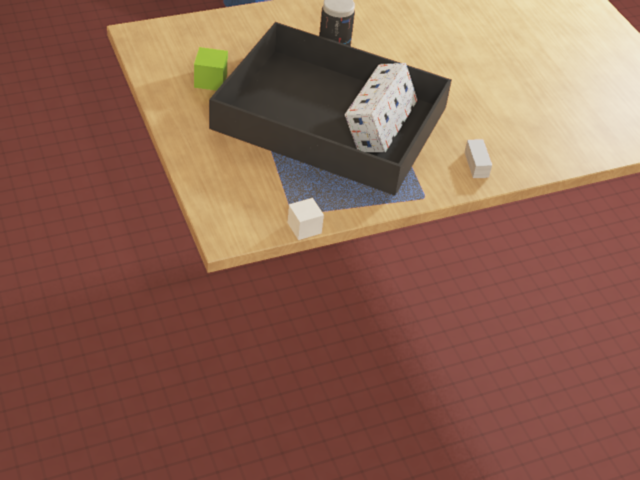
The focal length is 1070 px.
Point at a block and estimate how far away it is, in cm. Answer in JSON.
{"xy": [210, 68], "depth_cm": 217.3}
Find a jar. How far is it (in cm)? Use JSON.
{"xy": [337, 20], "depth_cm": 222.6}
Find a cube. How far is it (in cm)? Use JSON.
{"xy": [305, 219], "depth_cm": 190.8}
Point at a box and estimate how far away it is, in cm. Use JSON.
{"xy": [381, 108], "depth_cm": 206.1}
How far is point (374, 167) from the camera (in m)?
2.011
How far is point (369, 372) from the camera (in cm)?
282.6
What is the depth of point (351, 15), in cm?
223.7
